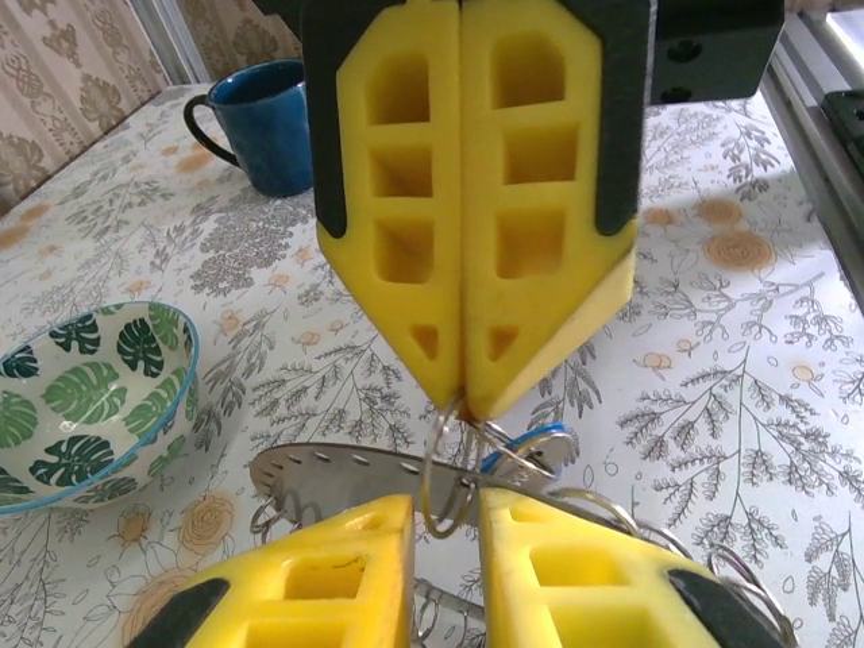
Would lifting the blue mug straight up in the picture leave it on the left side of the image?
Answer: Yes
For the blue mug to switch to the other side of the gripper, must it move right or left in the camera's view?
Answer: Right
